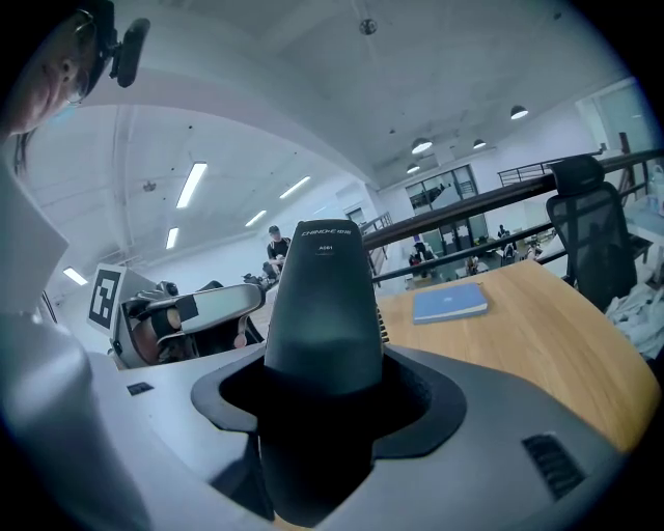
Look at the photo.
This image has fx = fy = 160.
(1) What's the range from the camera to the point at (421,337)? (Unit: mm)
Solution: Around 368 mm.
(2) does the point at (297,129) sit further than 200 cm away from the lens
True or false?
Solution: False.
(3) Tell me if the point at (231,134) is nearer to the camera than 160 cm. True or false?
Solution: False.
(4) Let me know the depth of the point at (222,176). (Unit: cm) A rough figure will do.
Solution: I'd say 313 cm.
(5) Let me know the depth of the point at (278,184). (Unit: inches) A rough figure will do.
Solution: I'd estimate 183 in.
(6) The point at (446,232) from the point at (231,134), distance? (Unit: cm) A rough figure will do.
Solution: It's about 765 cm.
